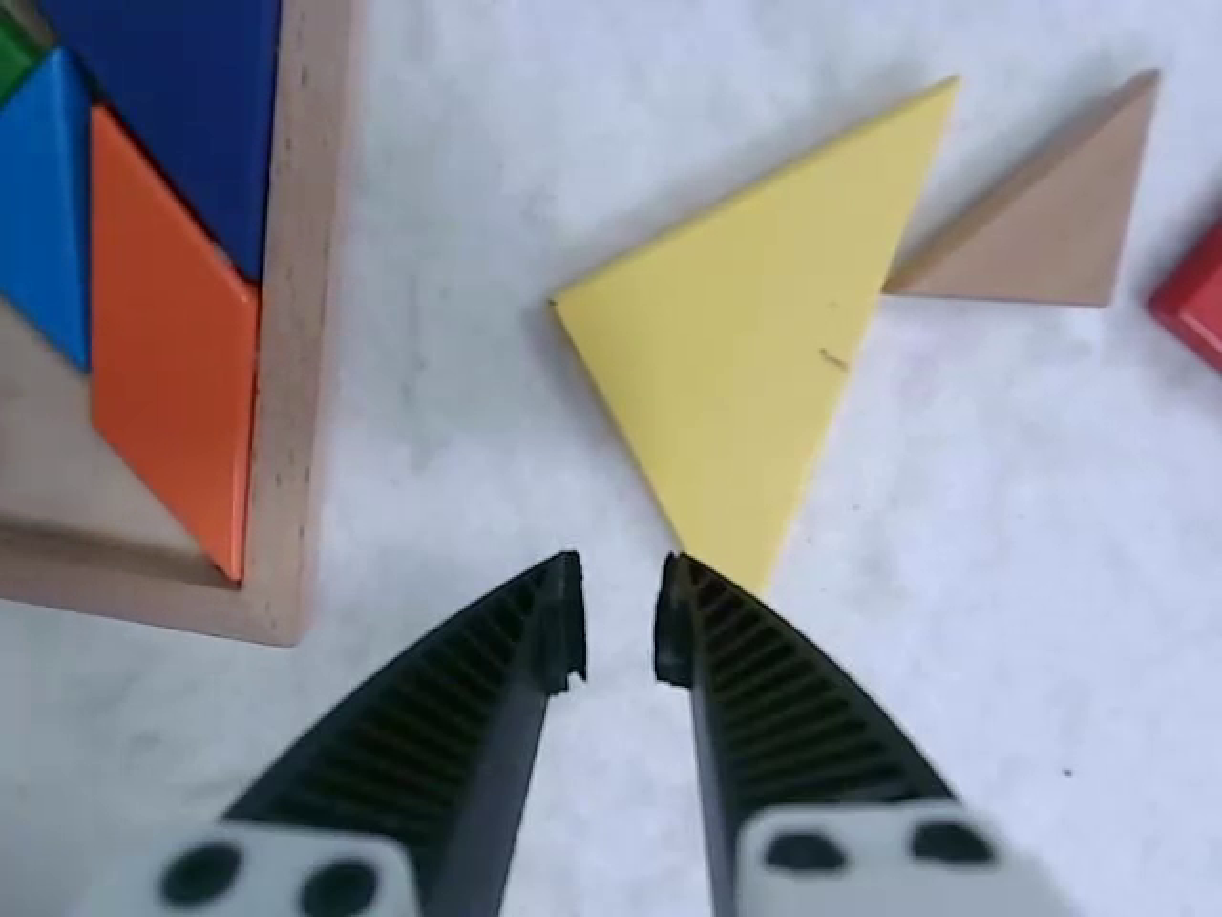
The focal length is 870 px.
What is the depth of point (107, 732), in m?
0.164
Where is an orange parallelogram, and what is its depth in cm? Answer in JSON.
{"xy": [163, 365], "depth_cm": 14.0}
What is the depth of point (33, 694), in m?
0.162
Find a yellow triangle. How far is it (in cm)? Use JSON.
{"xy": [755, 373], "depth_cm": 13.5}
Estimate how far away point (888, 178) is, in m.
0.127
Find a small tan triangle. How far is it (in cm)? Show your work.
Pixel: (1049, 218)
Opposite edges: (1012, 170), (1112, 290)
Span in pixels = √((1112 − 1012)² + (290 − 170)²) = 156 px
Actual span ≈ 2.3 cm
Distance from the camera = focal length × actual span ÷ span in pixels = 870 × 2.3 ÷ 156 = 12.8 cm
